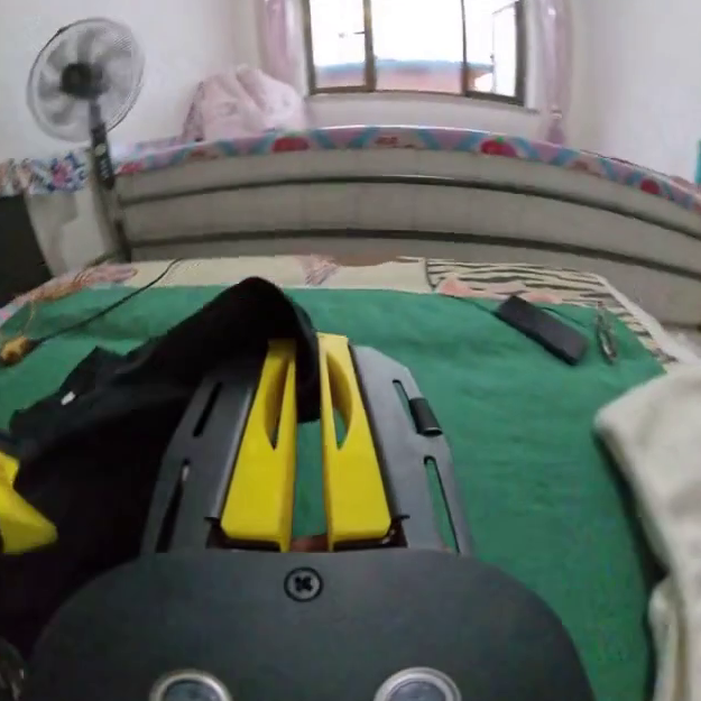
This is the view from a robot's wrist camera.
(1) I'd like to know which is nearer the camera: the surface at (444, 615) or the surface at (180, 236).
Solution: the surface at (444, 615)
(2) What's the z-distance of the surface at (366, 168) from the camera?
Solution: 1.15 metres
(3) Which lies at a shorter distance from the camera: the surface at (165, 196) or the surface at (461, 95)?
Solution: the surface at (165, 196)
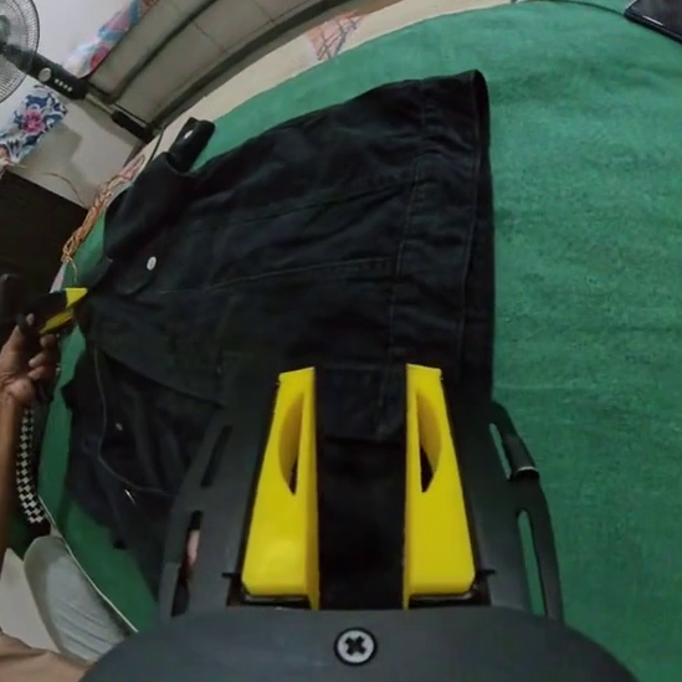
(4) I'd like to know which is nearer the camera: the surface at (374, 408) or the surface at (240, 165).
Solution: the surface at (374, 408)
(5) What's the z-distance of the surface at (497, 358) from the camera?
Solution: 0.18 metres
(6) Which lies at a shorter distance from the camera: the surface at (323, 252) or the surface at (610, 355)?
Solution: the surface at (610, 355)
